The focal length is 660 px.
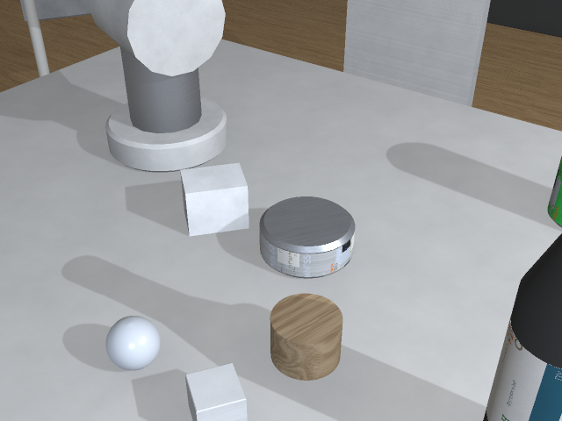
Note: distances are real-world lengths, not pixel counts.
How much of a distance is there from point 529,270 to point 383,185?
1.153 ft

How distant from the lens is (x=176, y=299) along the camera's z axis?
555 millimetres

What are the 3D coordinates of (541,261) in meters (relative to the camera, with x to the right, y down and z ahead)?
(0.134, 0.026, 0.346)

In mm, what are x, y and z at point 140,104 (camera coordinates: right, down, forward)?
(-151, -114, 712)

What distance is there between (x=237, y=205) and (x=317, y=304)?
0.530 feet

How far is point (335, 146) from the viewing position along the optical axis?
0.774 m

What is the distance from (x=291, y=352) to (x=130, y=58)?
37.6cm

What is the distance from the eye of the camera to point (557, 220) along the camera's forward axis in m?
0.638

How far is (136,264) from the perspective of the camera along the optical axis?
59.3 centimetres

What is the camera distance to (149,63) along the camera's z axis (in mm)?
653

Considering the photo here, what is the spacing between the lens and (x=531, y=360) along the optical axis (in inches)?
13.88

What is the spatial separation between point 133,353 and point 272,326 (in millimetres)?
101

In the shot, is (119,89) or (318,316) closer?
(318,316)

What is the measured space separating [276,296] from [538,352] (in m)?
0.253

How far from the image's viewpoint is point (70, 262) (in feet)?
1.953

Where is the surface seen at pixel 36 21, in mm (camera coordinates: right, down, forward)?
(-608, -470, 1632)

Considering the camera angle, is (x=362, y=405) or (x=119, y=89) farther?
(x=119, y=89)

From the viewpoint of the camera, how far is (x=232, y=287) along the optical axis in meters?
0.568

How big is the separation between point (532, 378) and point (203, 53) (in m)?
0.462

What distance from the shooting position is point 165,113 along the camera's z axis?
714mm
